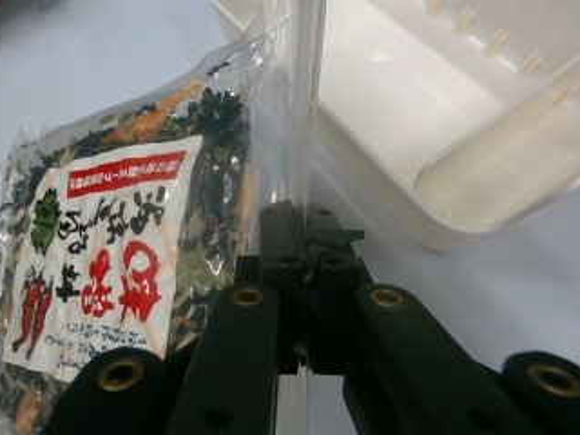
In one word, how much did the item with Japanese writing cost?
Unknown

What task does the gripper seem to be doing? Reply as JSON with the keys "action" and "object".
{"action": "gripping the edge", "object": "food packet"}

Depth estimate for the white plastic tub seen at (452,116), please. Answer in inches. Roughly is fine. Don't use digits.
ten inches

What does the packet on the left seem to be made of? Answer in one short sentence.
It seems to be made of clear plastic.

How far is the point at (493,198) from where the picture was taken? Answer in inches. Roughly is fine. Don't use digits.
nine inches

